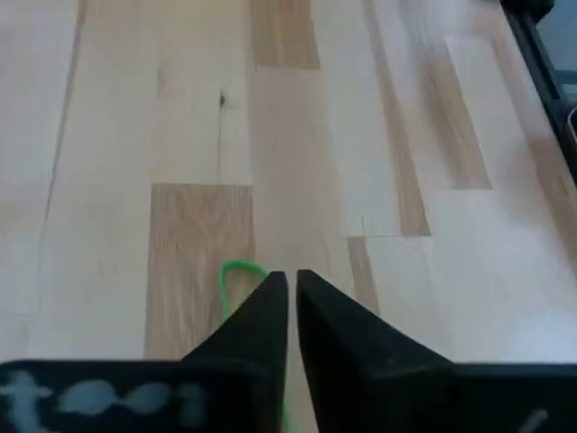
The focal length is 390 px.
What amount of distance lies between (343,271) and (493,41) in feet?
0.657

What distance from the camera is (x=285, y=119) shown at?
206 mm

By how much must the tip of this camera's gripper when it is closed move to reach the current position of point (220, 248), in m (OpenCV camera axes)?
(-0.032, -0.006, 0.061)

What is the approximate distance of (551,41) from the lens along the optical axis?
0.285 m

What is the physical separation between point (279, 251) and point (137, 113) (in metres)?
0.098

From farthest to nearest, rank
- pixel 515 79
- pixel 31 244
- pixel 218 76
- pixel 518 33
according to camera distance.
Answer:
1. pixel 518 33
2. pixel 515 79
3. pixel 218 76
4. pixel 31 244

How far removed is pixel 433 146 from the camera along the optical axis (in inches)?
8.69

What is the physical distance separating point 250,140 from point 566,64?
0.753 ft

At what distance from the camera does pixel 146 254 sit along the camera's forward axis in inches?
6.38

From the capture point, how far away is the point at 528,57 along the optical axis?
0.268m

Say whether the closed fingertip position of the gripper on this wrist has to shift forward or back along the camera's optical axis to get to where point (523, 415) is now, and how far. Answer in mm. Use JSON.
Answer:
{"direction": "back", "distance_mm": 71}

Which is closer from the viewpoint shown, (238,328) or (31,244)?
(238,328)

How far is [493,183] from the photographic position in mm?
220

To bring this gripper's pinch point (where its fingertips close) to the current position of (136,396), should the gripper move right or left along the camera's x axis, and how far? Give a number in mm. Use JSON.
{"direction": "left", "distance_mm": 16}

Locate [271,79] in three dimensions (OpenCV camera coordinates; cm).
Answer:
(-1.0, -7.5, 21.4)

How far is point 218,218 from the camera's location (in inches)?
6.91

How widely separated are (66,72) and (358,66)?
6.28 inches

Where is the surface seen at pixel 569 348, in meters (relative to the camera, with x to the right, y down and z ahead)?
(0.131, 0.062, 0.190)

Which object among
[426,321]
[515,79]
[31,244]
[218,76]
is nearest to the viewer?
[31,244]

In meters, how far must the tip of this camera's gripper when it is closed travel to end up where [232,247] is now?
0.068

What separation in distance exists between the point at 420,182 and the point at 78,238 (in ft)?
0.549

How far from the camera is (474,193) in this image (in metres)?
0.214

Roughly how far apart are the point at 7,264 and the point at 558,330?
24.8cm

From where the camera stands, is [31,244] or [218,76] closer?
[31,244]

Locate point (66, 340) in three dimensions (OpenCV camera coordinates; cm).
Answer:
(-8.5, 4.8, 14.2)

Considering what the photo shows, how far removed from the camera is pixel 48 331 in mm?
142
